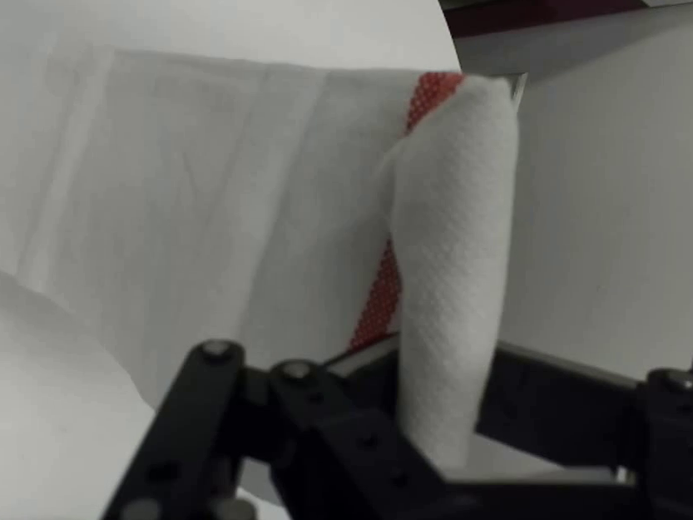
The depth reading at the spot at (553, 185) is 965 mm.
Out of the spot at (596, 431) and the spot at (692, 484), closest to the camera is the spot at (692, 484).
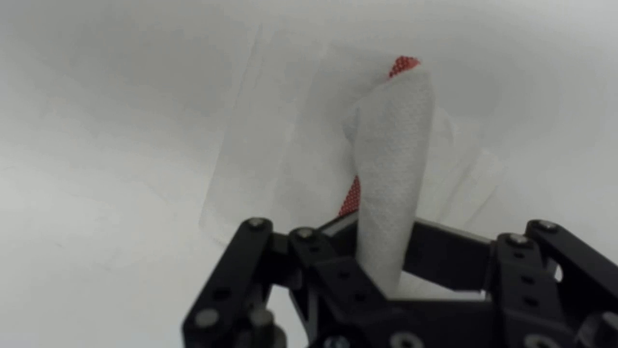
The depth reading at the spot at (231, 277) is 101 mm.
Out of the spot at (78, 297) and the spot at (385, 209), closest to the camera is the spot at (385, 209).
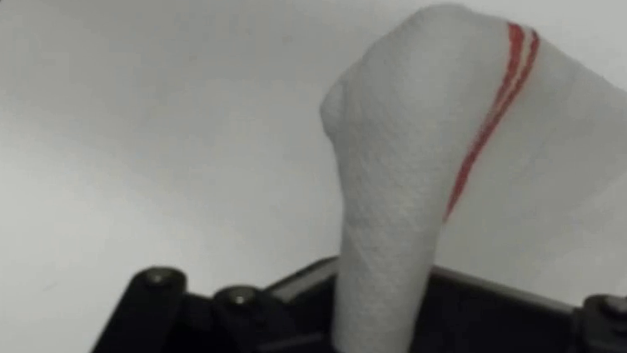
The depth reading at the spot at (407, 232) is 139 mm.
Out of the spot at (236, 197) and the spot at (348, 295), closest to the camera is the spot at (348, 295).
